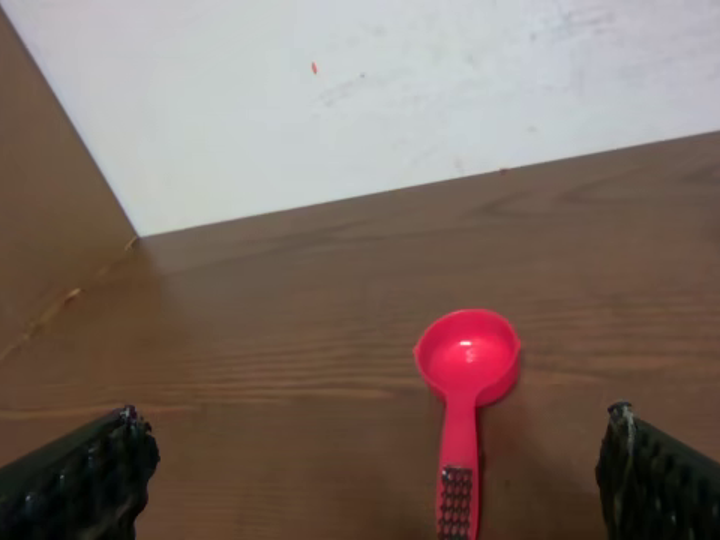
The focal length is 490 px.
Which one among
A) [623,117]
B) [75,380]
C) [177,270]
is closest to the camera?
[75,380]

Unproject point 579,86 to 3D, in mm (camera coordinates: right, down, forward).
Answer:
(240, -200, 519)

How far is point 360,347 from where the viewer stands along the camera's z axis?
0.381 metres

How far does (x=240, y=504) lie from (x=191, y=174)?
1.627 ft

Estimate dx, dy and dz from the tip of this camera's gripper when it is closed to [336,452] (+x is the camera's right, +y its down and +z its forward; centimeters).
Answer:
(-1.7, 7.9, 20.6)

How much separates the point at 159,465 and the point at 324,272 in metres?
0.232

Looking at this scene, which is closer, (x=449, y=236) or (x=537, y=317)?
(x=537, y=317)

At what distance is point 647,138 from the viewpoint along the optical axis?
534 millimetres

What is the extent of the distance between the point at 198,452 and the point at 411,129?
0.419 metres

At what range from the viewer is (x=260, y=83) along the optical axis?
0.586 meters

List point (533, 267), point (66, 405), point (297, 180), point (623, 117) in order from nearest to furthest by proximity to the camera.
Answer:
point (533, 267) → point (66, 405) → point (623, 117) → point (297, 180)

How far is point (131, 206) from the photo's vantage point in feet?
2.370

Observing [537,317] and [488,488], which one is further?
[537,317]

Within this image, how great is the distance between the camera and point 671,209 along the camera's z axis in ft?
1.354

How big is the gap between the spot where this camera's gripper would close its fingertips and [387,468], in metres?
0.201

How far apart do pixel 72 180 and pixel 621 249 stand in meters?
0.658

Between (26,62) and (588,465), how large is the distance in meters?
0.738

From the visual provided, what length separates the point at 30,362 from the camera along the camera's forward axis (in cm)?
51.3

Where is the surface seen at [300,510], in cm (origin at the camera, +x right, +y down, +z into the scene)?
(-3.3, 13.5, 27.4)

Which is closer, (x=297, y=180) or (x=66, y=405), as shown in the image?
(x=66, y=405)

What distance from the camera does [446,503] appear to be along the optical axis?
0.784 ft

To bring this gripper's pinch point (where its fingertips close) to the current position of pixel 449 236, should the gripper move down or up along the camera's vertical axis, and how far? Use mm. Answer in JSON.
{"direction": "up", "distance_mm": 68}

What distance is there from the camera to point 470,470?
0.246m

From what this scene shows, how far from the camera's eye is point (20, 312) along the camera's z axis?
1.870 ft

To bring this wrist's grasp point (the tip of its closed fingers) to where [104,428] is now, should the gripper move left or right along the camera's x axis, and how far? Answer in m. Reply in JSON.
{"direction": "left", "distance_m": 0.048}

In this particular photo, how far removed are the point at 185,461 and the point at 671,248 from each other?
39.1 cm

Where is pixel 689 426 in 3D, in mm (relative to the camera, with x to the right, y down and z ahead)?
(172, 82, 245)
